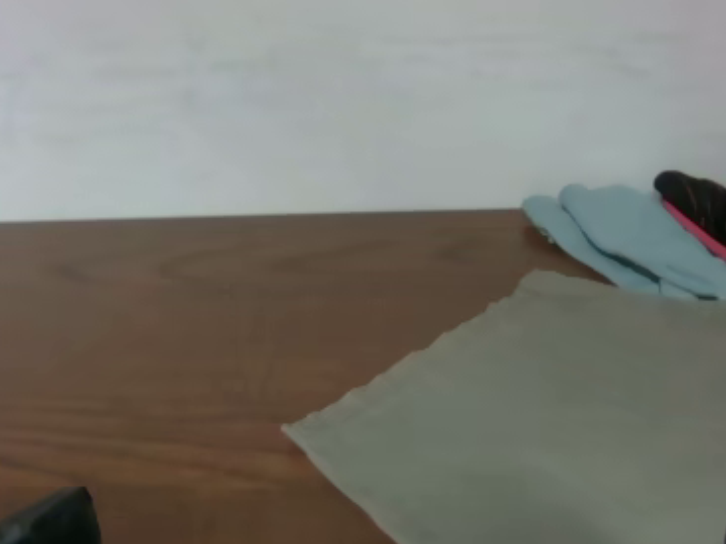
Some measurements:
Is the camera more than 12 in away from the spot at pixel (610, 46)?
yes
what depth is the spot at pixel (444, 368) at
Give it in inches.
15.6 in
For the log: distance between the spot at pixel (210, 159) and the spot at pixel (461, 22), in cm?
26.0 cm
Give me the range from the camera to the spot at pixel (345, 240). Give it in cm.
57.2 cm
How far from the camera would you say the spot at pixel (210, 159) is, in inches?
24.4 in
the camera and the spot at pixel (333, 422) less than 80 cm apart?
yes
